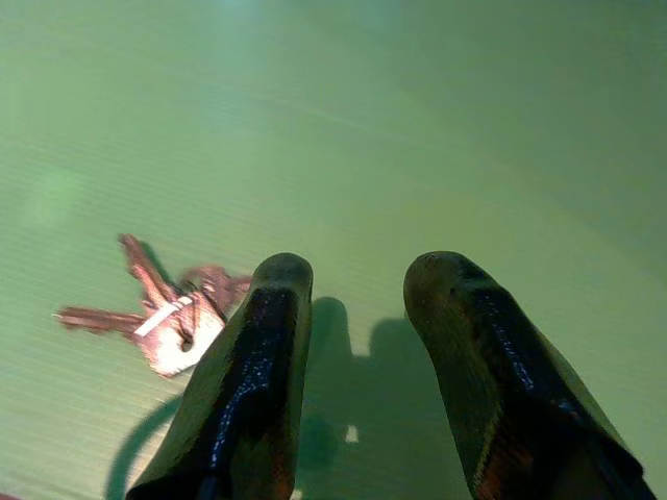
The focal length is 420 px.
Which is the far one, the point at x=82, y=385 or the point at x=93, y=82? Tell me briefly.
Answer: That would be the point at x=93, y=82.
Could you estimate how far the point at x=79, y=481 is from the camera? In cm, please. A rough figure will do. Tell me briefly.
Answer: Roughly 11 centimeters.
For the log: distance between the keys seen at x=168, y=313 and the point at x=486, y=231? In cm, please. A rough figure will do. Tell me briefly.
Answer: approx 12 centimeters
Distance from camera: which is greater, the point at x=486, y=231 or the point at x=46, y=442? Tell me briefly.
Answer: The point at x=486, y=231, it's more distant.
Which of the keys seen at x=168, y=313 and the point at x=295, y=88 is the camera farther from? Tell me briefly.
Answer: The farther one is the point at x=295, y=88.
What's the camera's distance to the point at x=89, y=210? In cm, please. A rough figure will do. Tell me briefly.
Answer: Looks like 15 centimeters.
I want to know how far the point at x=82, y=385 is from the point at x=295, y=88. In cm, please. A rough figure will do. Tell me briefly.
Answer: Roughly 14 centimeters.
